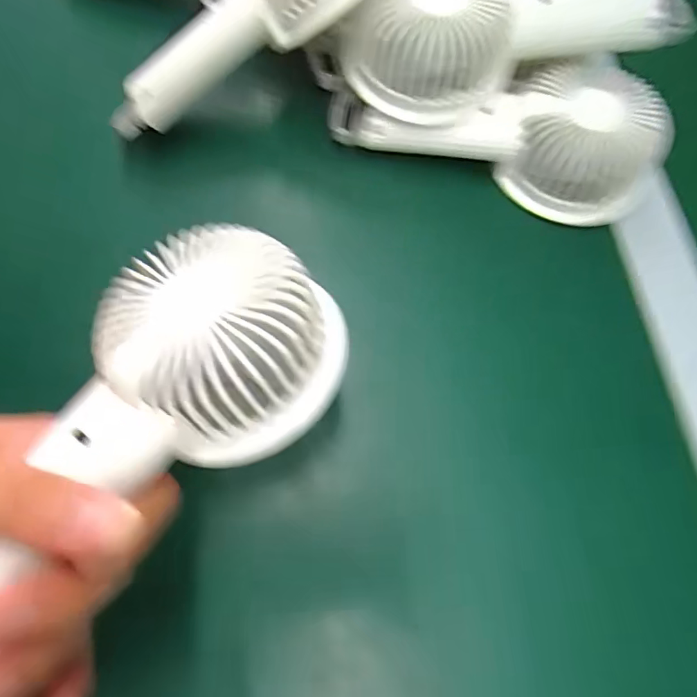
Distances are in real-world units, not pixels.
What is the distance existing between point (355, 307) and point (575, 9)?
0.26 m

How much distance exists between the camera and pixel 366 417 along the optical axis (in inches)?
20.47

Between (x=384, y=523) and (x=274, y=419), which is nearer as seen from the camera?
(x=274, y=419)

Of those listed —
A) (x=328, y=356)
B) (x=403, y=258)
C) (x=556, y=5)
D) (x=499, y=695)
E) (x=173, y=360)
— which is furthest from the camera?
(x=499, y=695)

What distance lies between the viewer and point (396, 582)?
1.728 ft

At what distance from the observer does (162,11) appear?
348 mm

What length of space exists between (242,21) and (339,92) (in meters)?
0.07

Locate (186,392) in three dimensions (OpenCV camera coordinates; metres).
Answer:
(-0.053, 0.014, 0.167)

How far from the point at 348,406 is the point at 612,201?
0.31 m

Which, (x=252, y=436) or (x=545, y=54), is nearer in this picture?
(x=252, y=436)

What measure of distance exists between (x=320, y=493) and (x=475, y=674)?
0.22 metres

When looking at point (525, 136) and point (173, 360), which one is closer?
point (173, 360)

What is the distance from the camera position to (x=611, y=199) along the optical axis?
28.8 centimetres

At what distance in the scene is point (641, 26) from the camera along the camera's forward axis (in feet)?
0.91

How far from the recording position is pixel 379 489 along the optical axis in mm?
531

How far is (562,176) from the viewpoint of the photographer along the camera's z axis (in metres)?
0.28

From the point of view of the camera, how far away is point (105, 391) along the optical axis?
0.17 meters

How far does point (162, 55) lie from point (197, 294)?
18.5cm

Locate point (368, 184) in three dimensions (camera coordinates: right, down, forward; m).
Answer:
(0.013, -0.109, 0.337)

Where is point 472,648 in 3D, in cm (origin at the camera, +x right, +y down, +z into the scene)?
(12.0, 29.1, 49.1)

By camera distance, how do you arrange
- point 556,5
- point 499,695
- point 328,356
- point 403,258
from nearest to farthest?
1. point 328,356
2. point 556,5
3. point 403,258
4. point 499,695

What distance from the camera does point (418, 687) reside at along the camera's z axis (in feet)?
1.62

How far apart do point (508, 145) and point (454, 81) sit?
1.83 inches
